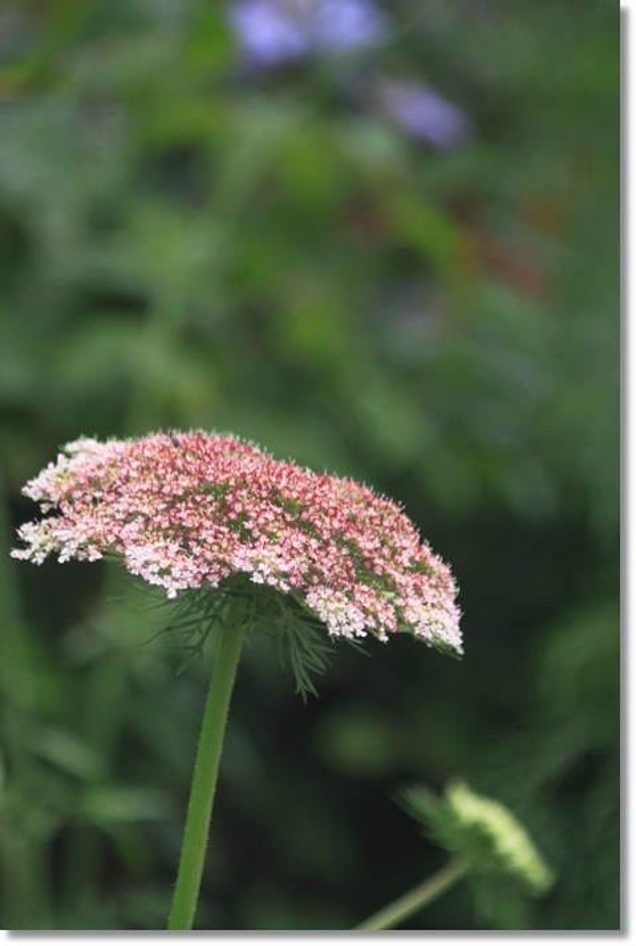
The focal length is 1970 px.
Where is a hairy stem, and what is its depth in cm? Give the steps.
Pixel: (205, 780)
Opposite edges: (178, 929), (234, 626)
Apparent size = sqrt((234 - 178)**2 + (929 - 626)**2) = 308 px
Actual size ~ 5.2 cm
Distance from the camera = focal length * actual size / apparent size = 1970 * 5.2 / 308 = 33.3 cm
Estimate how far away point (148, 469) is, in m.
0.327
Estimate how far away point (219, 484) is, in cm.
32.2
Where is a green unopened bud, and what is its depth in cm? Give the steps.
Pixel: (481, 833)
Opposite edges: (409, 788), (553, 881)
Apparent size = sqrt((553 - 409)**2 + (881 - 788)**2) = 171 px
Actual size ~ 4.2 cm
Distance from the camera = focal length * actual size / apparent size = 1970 * 4.2 / 171 = 48.4 cm
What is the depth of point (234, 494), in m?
0.321
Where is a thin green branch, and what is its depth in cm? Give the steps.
Pixel: (417, 897)
Opposite edges: (356, 929), (469, 861)
Apparent size = sqrt((469 - 356)**2 + (929 - 861)**2) = 132 px
Actual size ~ 3.1 cm
Distance from the camera = focal length * actual size / apparent size = 1970 * 3.1 / 132 = 46.3 cm
